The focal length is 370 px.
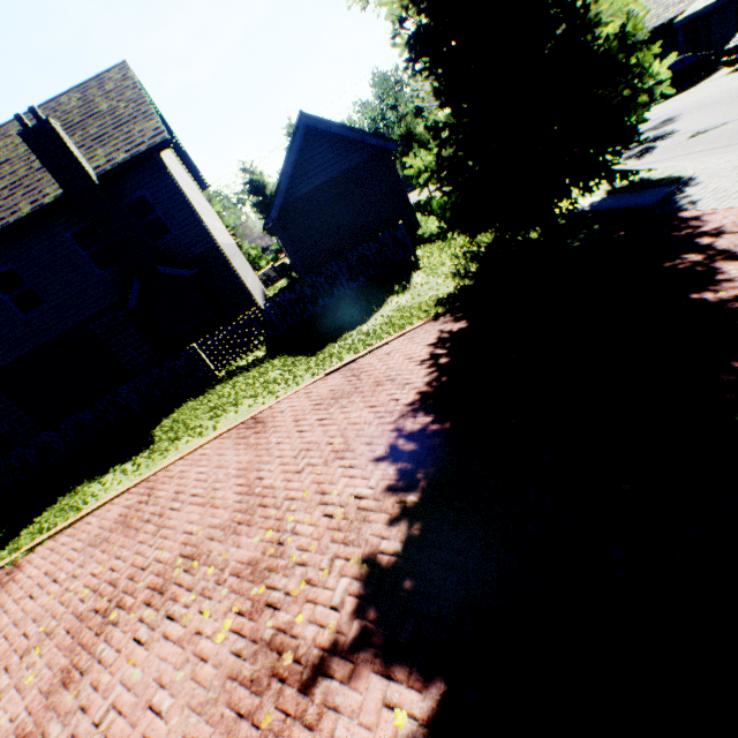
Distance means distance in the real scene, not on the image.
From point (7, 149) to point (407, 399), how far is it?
730 inches

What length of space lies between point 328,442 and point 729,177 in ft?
40.7

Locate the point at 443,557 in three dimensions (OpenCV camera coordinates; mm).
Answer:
(735, 1864, 3648)

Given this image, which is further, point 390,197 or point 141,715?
point 390,197

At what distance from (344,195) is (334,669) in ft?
48.5

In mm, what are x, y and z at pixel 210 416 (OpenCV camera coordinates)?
(-4102, 1238, 9547)

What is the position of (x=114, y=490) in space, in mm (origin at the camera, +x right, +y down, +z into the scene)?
(-6008, 2874, 8719)

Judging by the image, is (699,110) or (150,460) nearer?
(150,460)

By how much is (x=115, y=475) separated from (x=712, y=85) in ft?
102

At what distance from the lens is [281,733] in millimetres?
2938

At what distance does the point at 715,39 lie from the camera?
2659 cm

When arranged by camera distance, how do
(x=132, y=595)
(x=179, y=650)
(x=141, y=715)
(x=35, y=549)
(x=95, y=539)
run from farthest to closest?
(x=35, y=549) > (x=95, y=539) > (x=132, y=595) > (x=179, y=650) > (x=141, y=715)

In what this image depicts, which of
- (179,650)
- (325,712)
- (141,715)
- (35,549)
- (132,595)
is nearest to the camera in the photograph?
(325,712)

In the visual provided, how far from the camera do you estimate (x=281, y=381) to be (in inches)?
388

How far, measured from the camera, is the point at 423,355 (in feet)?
25.5

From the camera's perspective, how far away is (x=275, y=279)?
27656 millimetres

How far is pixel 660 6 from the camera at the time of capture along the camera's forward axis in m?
29.2

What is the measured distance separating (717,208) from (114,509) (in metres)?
15.2

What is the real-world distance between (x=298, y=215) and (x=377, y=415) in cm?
1081

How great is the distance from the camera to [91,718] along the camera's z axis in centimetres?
379

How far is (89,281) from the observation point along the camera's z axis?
1316 centimetres

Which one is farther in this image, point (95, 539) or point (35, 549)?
point (35, 549)

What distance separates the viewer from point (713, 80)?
66.0 feet
